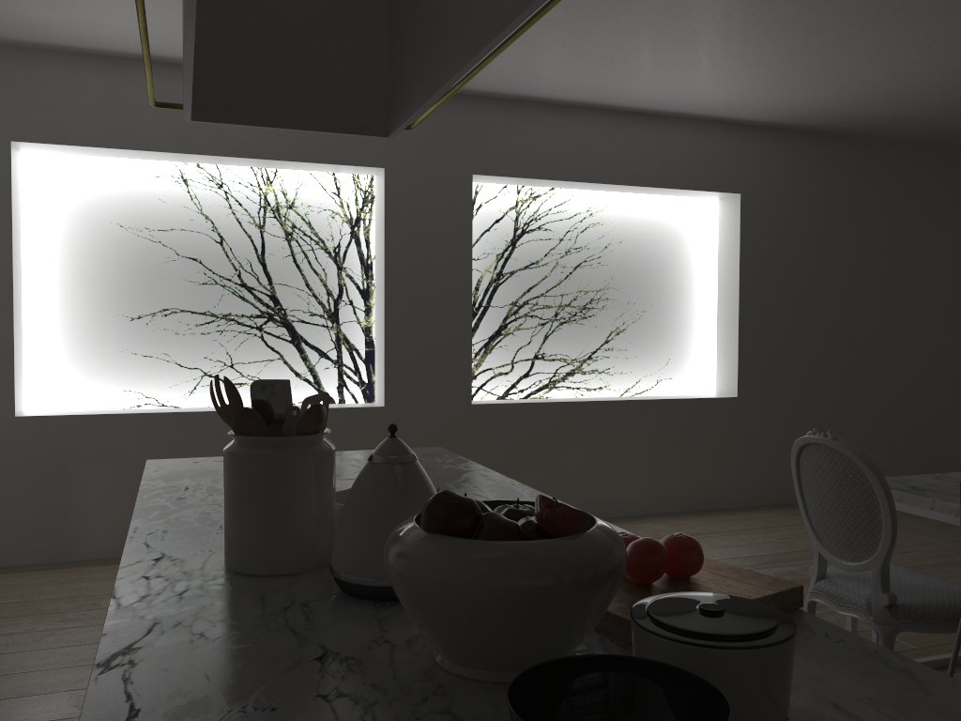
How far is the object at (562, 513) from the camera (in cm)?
90.4
